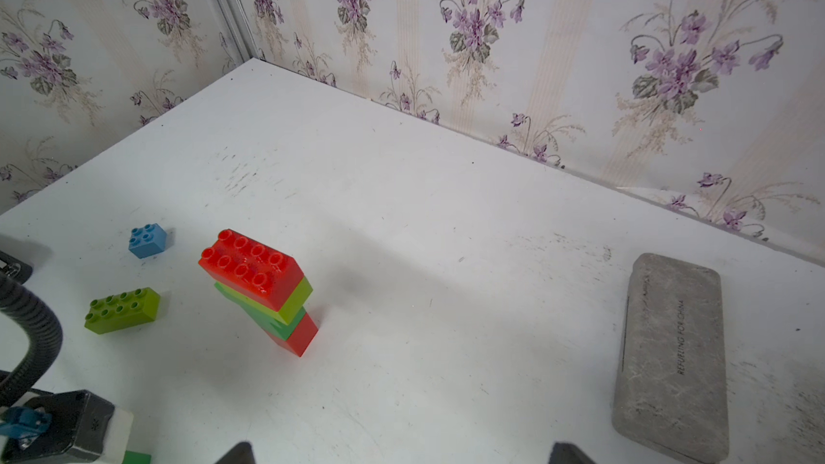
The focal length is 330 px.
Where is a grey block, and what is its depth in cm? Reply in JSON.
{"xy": [670, 392], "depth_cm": 25.0}
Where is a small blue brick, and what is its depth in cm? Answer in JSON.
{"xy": [146, 242], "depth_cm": 41.1}
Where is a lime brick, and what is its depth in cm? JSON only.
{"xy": [120, 311], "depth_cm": 35.9}
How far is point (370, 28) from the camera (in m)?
0.52
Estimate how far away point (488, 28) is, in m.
0.41
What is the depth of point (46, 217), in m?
0.49
